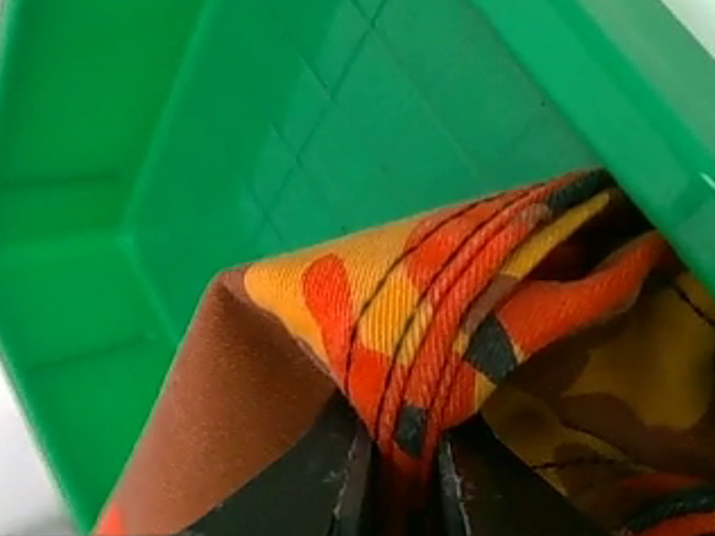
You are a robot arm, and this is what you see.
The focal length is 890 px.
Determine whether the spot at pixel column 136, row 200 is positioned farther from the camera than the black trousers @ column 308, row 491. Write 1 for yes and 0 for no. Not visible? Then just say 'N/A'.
N/A

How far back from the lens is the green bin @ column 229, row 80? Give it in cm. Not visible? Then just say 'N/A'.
28.6

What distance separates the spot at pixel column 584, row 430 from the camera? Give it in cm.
14.1

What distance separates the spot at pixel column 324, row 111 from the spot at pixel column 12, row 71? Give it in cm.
9.8

